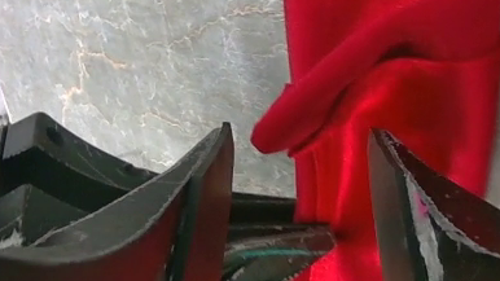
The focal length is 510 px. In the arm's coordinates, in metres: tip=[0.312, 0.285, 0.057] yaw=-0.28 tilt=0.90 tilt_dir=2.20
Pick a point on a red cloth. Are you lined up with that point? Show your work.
Red cloth: pixel (397, 42)
Spot straight below the gripper: (366, 107)
Gap right in the picture ≈ 0.012 m
Gap up in the picture ≈ 0.026 m
Picture right, in the arm's axes = (cos(yaw), sin(yaw)) = (cos(-0.28), sin(-0.28)) = (0.961, -0.276)
Picture up, in the arm's axes = (-sin(yaw), cos(yaw)) = (0.276, 0.961)
Move = gap right × picture right + gap up × picture up = 0.012 × (0.961, -0.276) + 0.026 × (0.276, 0.961) = (0.019, 0.022) m
New position = tip + move = (0.312, 0.285) + (0.019, 0.022) = (0.331, 0.307) m
Length of the move = √(0.019² + 0.022²) = 0.029 m
Lined up (within 0.02 m)? 0.029 ≥ 0.02, so no
